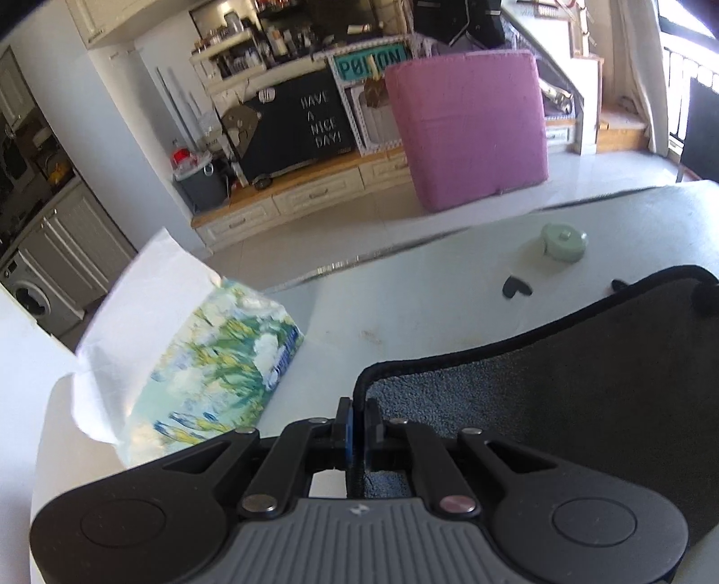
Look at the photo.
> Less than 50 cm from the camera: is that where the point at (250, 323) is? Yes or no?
Yes.
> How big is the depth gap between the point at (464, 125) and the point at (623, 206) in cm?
94.3 cm farther.
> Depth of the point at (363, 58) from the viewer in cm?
Approximately 116.0 cm.
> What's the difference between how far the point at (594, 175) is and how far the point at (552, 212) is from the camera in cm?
I'd say 115.5 cm.
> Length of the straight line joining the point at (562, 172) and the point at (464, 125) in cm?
Close to 78.1 cm.
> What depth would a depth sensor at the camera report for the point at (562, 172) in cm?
About 154.0 cm.
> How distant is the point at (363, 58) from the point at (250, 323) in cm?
It's about 153.4 cm.
